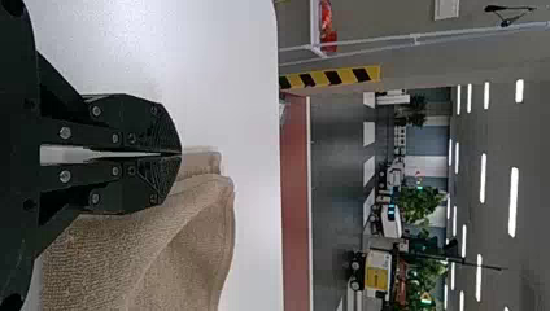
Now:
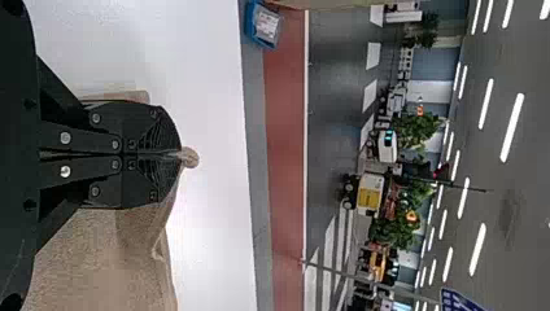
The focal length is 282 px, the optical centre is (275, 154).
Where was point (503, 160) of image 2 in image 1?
[512, 235]
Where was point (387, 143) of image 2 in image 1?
[390, 217]
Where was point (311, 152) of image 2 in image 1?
[316, 227]
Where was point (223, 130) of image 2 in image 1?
[264, 208]
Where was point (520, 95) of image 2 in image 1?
[515, 169]
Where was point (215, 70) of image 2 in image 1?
[261, 160]
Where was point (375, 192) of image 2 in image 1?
[383, 271]
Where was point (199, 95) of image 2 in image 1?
[249, 180]
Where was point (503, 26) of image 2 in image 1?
[485, 108]
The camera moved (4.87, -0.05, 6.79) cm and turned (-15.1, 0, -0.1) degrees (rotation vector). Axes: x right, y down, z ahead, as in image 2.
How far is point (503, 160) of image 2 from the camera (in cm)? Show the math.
Same point in image 1: (512, 235)
Lens distortion: small
With the camera's turn undone = (512, 235) rotated by (15.1, 0, 0.1) degrees = (503, 159)
Disparity in y = 159 - 160 = -1 px, too small to triangulate
Estimated depth ≈ 518.3 cm
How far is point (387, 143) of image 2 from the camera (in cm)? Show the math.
Same point in image 1: (390, 217)
Lens distortion: small
With the camera's turn undone = (390, 217) rotated by (15.1, 0, 0.1) degrees = (387, 142)
Disparity in y = 142 - 143 = -1 px, too small to triangulate
Estimated depth ≈ 702.2 cm
